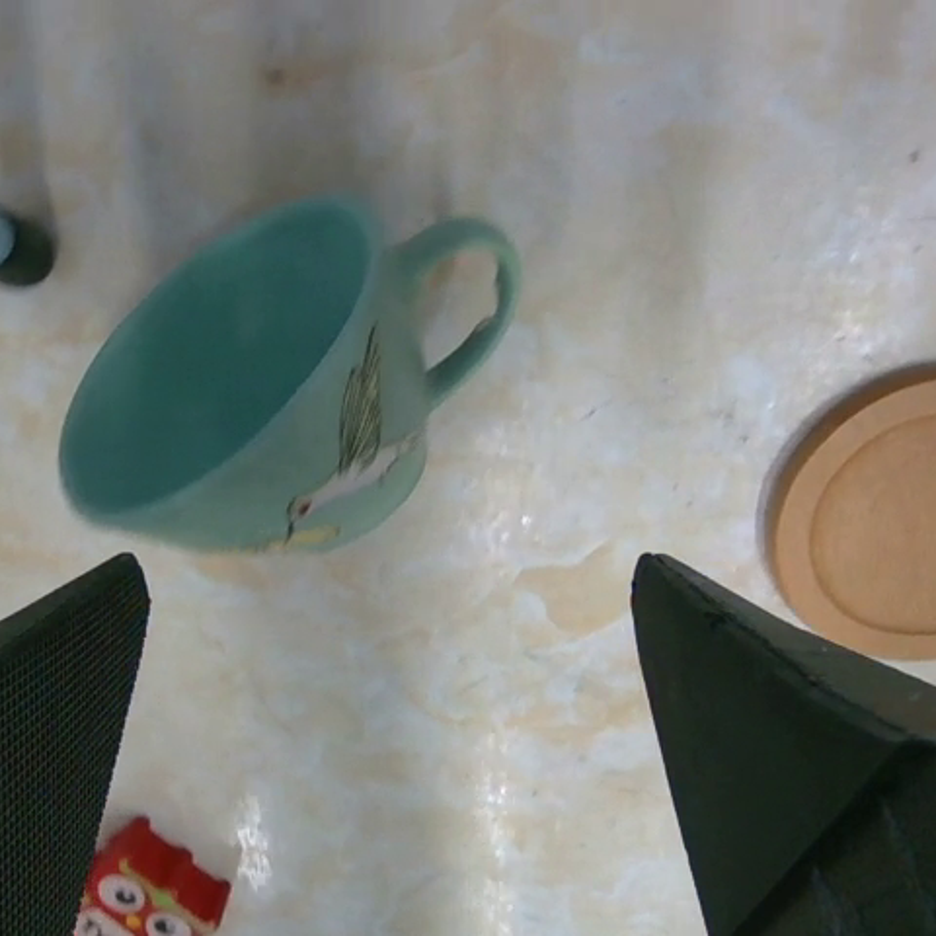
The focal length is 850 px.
- Does the end effector need a leftward or rightward shift to align with the teal cup?
[1] right
[2] left
- [2] left
- How far is it, along the gripper's heading, from the fingertips to the teal cup?
[1] 211 mm
[2] 77 mm
[3] 46 mm
[4] 127 mm
- [2] 77 mm
